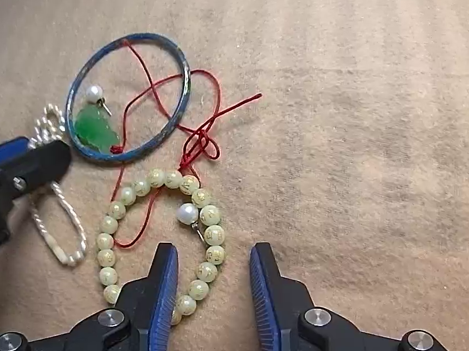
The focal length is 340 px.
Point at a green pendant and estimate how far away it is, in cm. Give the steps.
Position in the image: (92, 128)
Edge pixels: (83, 143), (107, 119)
Apparent span = sqrt((107 - 83)**2 + (143 - 119)**2) = 34 px
Real span ~ 1.7 cm
Depth = focal length * real span / apparent span = 340 * 1.7 / 34 = 17.0 cm
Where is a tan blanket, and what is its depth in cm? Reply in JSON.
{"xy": [389, 163], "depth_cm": 11.8}
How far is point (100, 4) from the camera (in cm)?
19.0
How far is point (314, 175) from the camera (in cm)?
12.5
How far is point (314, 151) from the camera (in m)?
0.128
